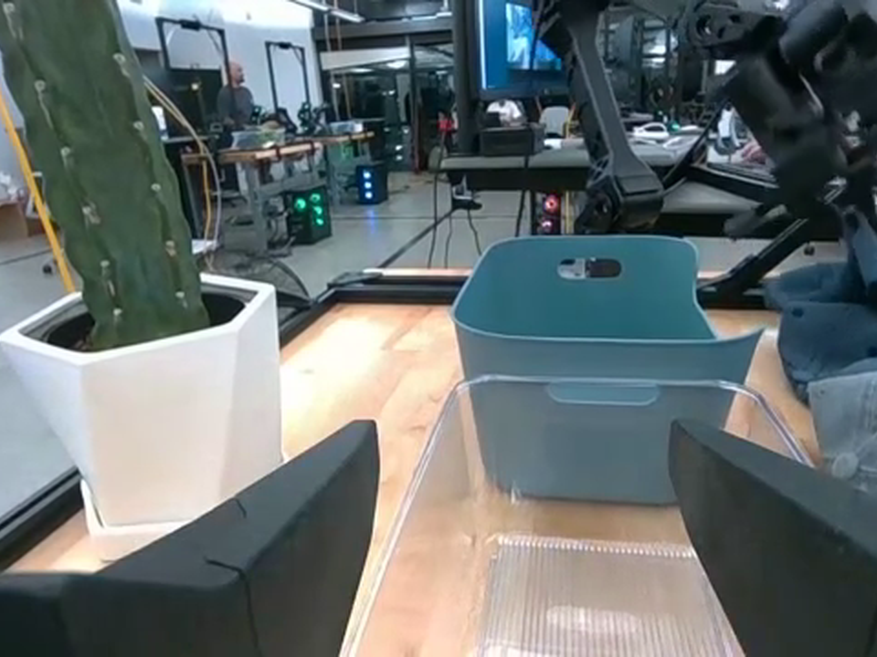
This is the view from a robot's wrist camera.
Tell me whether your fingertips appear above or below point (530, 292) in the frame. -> below
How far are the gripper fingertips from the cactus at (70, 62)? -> 30.1 cm
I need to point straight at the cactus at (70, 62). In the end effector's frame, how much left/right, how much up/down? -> left 19.9 cm, then up 8.2 cm
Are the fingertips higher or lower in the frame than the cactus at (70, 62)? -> lower
